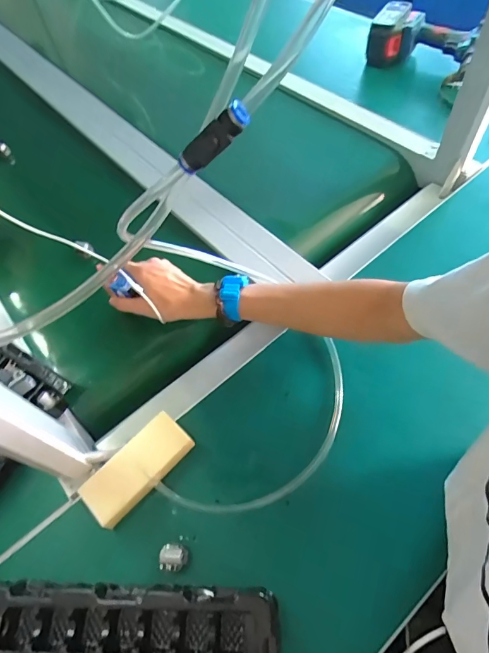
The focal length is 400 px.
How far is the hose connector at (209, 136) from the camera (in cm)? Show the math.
Endpoints: (182, 169), (245, 109)
True span ~ 4.9 cm
Span in the image = sqrt((245 - 182)**2 + (169 - 109)**2) = 87 px
Depth = focal length * true span / span in the image = 400 * 4.9 / 87 = 22.5 cm
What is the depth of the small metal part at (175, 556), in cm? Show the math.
Endpoints: (158, 557), (188, 557)
True span ~ 3.0 cm
Span in the image = 188 - 158 = 30 px
Depth = focal length * true span / span in the image = 400 * 3.0 / 30 = 40.0 cm
